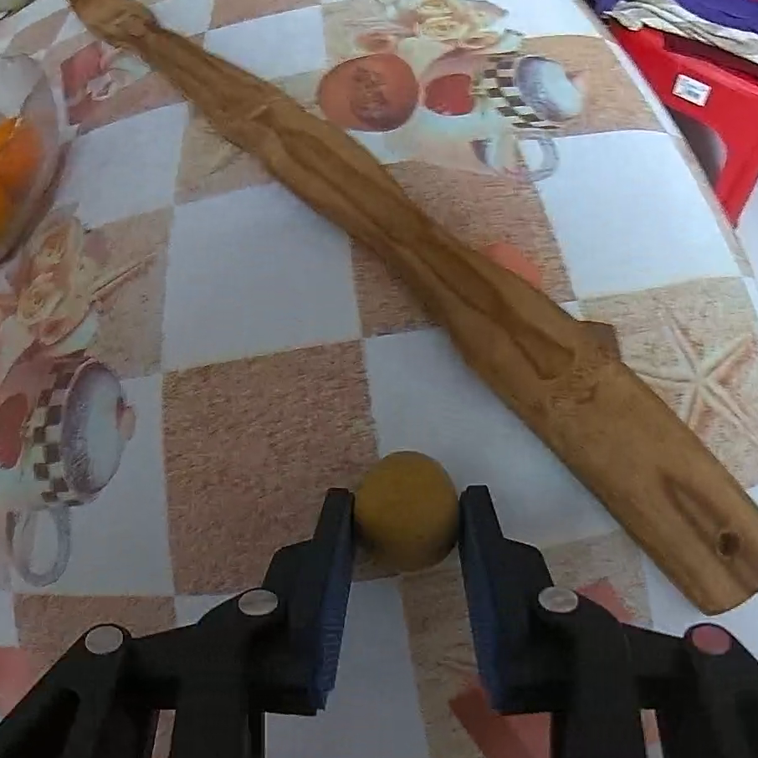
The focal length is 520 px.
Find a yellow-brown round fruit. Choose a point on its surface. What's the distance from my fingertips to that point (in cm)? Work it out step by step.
Where the fingertips would meet: pixel (408, 517), depth ≈ 12.9 cm
Yellow-brown round fruit: pixel (405, 497), depth ≈ 11.0 cm
Ahead = object depth - fingertip depth = 11.0 - 12.9 = -1.9 cm
Right of the fingertips ≈ -0.1 cm
Down from the fingertips ≈ -1.0 cm
Total distance = sqrt(ahead^2 + right^2 + down^2) = sqrt((-1.9)^2 + (-0.1)^2 + (-1.0)^2) = 2.1 cm
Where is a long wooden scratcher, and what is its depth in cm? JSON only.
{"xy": [558, 368], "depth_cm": 13.0}
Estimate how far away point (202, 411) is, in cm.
14.0
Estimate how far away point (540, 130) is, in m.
0.169
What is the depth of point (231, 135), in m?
0.174
